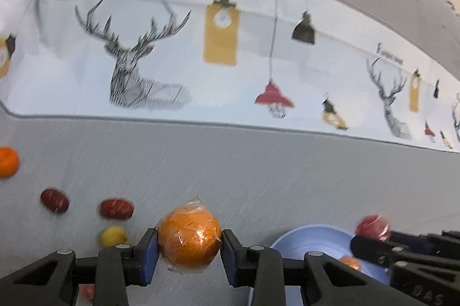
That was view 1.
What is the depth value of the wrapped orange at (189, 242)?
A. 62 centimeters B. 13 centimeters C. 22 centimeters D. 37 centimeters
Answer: B
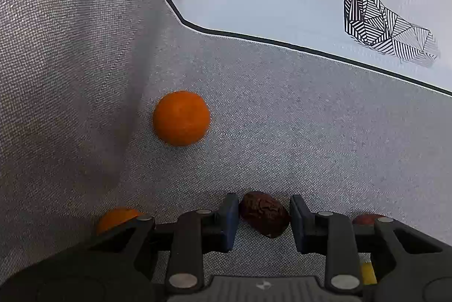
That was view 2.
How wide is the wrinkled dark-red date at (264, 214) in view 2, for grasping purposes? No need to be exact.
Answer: 2 centimeters.
